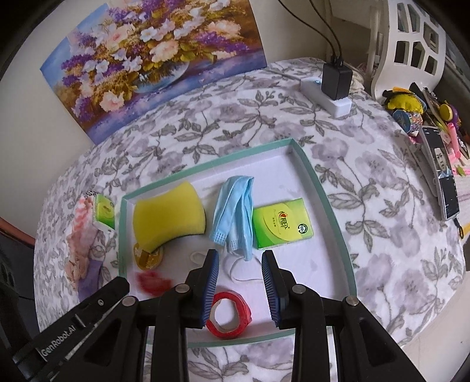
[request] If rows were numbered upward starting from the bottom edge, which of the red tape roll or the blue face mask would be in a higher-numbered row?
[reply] The blue face mask
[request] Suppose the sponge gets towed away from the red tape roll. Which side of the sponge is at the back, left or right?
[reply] Right
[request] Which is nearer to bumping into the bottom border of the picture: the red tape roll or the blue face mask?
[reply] The red tape roll
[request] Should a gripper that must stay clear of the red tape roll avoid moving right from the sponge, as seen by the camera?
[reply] Yes
